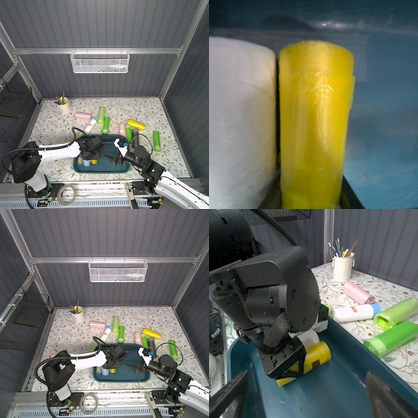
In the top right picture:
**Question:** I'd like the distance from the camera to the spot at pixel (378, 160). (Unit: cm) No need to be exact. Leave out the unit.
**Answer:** 13

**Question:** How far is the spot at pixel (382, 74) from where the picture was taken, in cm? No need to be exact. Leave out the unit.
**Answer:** 10

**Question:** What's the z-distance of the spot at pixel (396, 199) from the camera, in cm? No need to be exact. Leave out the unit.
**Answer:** 15

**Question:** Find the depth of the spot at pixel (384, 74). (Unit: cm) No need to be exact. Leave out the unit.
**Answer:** 10

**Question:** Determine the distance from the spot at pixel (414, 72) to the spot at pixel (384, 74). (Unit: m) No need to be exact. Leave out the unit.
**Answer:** 0.03

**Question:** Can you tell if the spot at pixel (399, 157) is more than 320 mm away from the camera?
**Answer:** no

